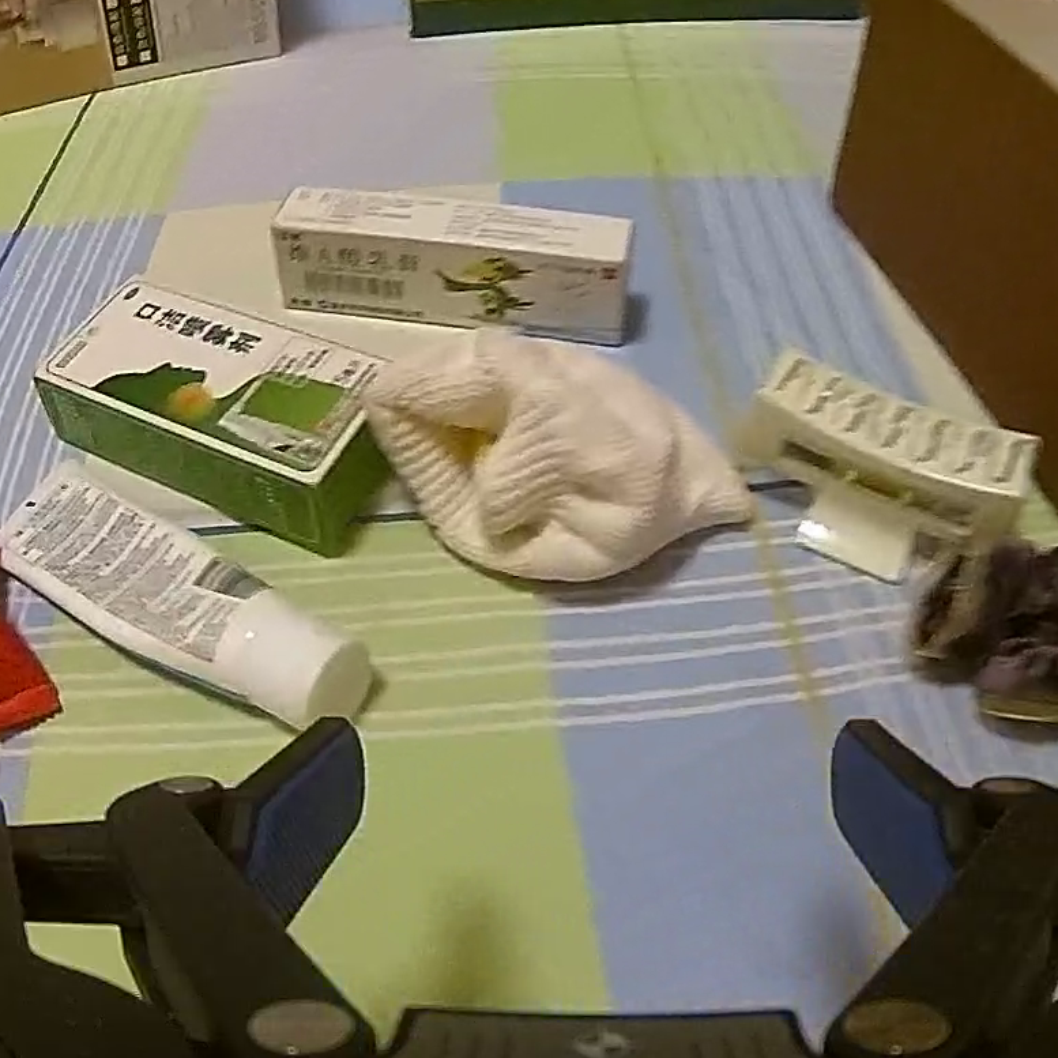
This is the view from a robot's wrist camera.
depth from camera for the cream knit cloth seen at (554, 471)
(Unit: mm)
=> 265 millimeters.
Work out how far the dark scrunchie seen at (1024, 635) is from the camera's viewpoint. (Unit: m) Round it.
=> 0.26 meters.
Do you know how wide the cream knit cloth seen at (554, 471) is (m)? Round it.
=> 0.08 meters.
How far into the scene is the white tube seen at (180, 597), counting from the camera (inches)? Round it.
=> 10 inches.
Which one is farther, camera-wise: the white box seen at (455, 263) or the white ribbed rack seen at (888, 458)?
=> The white box.
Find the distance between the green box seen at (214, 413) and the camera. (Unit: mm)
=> 283 millimeters.
